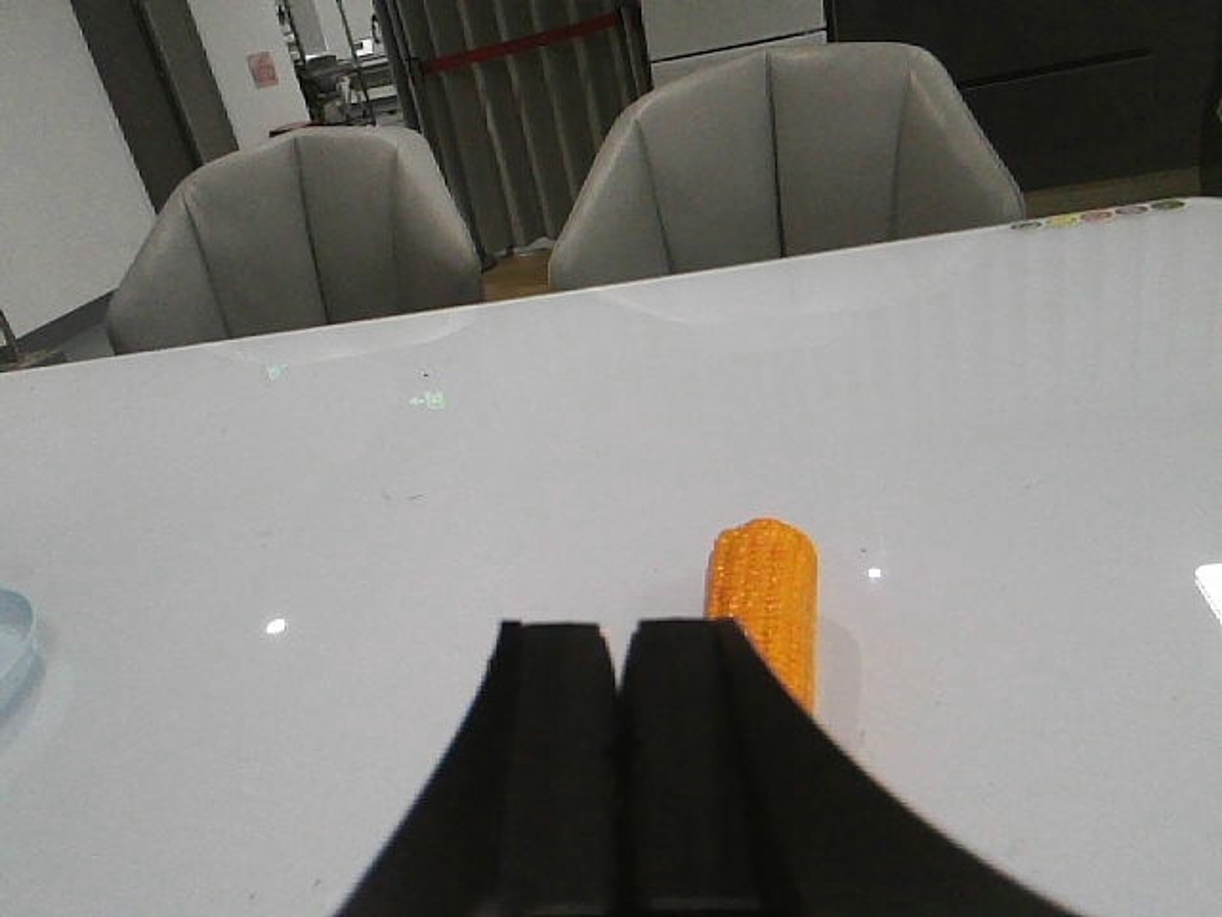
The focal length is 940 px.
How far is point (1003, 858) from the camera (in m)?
0.292
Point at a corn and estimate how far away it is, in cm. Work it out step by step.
Location: (760, 562)
Edge pixels: (705, 613), (814, 615)
Apparent size = sqrt((814 - 705)^2 + (615 - 613)^2) = 109 px
Physical size ≈ 4.4 cm
Depth = focal length * physical size / apparent size = 940 * 4.4 / 109 = 37.9 cm
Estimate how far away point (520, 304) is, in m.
0.900
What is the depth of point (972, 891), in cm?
7.1
